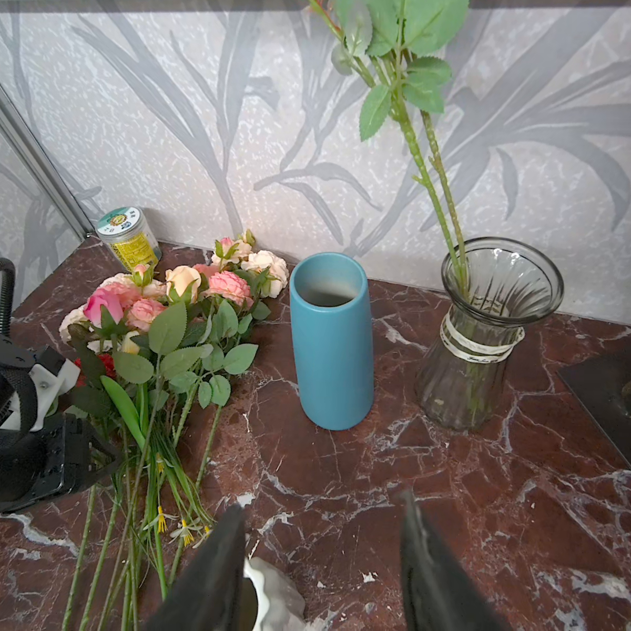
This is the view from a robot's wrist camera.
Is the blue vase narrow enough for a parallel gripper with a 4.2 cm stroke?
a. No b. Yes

a

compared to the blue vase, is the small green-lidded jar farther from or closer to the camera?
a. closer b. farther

b

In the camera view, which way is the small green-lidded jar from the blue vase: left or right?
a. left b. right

a

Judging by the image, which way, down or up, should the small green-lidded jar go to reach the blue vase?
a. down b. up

a

